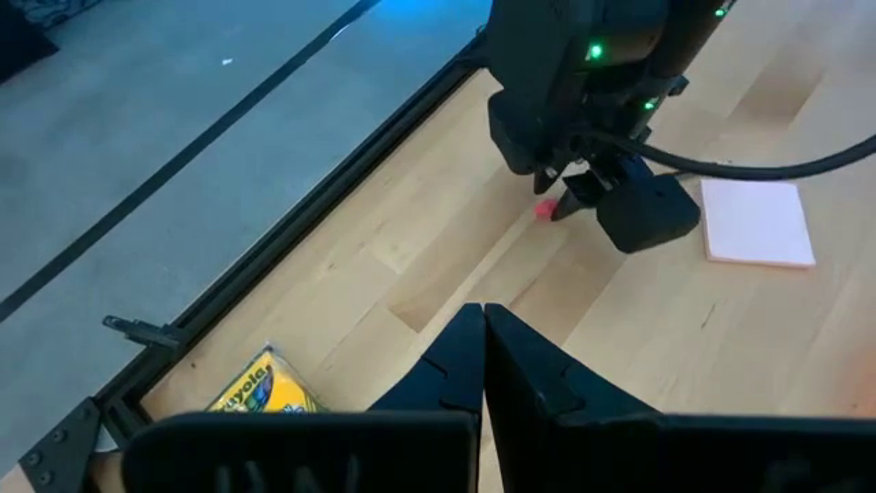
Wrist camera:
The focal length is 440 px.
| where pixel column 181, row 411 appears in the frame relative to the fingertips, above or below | below |
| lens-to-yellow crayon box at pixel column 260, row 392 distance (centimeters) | 32.5 |
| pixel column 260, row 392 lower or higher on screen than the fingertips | lower |
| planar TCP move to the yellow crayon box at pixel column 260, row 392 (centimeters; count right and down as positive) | -14.4, 15.3 |
